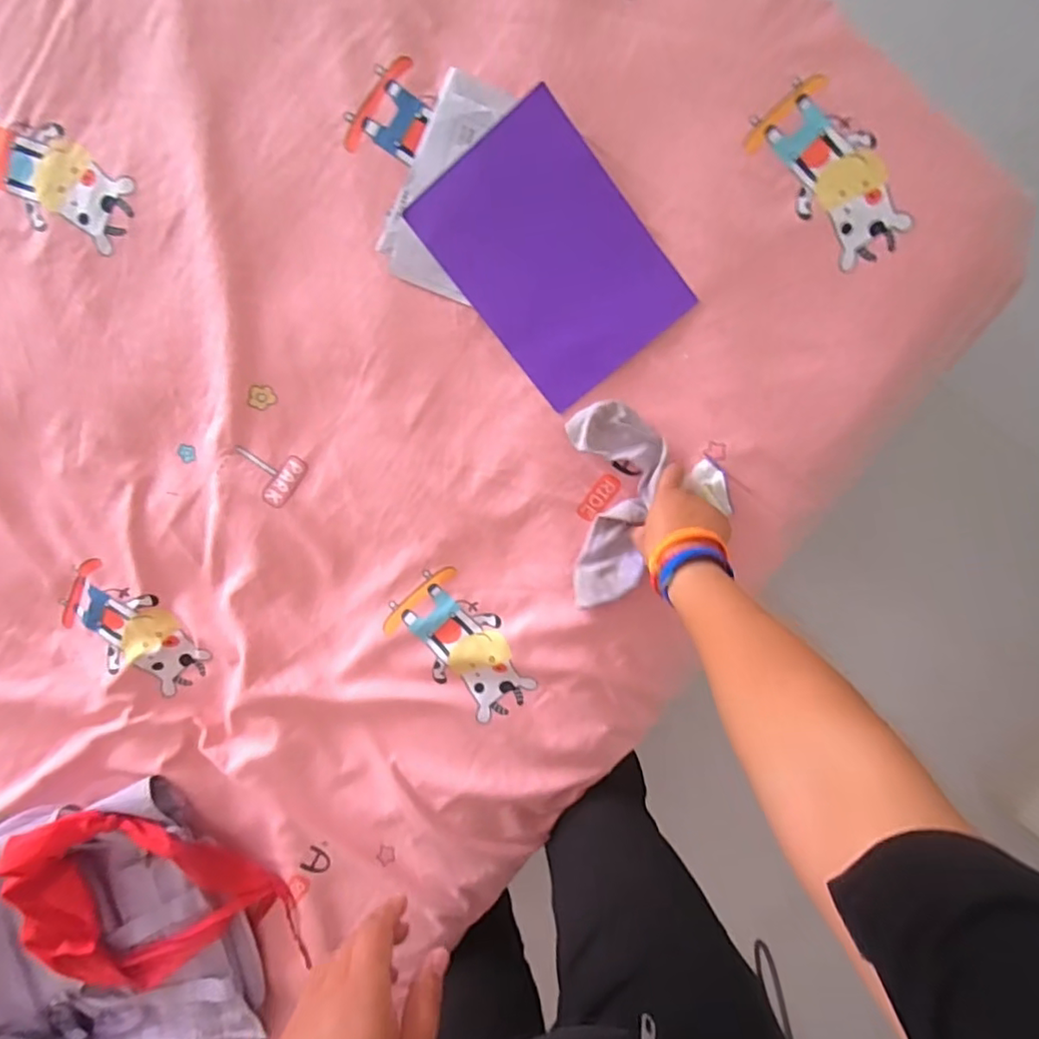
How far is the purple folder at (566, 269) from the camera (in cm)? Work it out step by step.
Opposite edges: (469, 148), (635, 355)
Real size ≈ 25.2 cm
Size in pixels = √((635 - 469)² + (355 - 148)²) = 265 px
Focal length ≈ 580 px
Distance from the camera = focal length · real size / size in pixels = 580 · 25.2 / 265 = 55.2 cm
